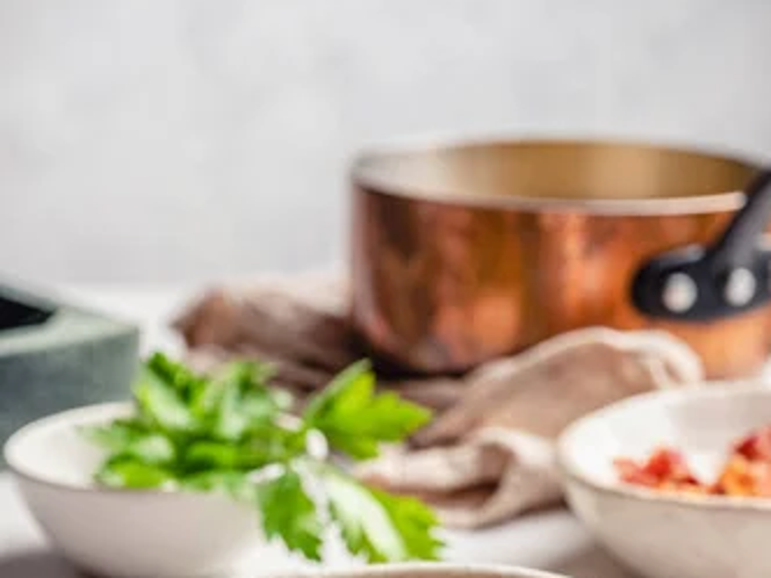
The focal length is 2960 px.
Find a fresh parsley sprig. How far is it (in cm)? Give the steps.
Position in the image: (272, 456)
Opposite edges: (91, 432), (435, 516)
Apparent size = √((435 − 91)² + (516 − 432)²) = 354 px
Physical size ≈ 10.6 cm
Distance from the camera = focal length × physical size ÷ apparent size = 2960 × 10.6 ÷ 354 = 88.6 cm
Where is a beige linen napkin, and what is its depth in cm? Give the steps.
Position in the image: (467, 412)
Opposite edges: (175, 323), (700, 379)
Apparent size = √((700 − 175)² + (379 − 323)²) = 528 px
Physical size ≈ 17.9 cm
Distance from the camera = focal length × physical size ÷ apparent size = 2960 × 17.9 ÷ 528 = 100.3 cm
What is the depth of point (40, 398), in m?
0.982
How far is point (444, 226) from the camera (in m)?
1.038
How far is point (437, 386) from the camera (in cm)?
106.2
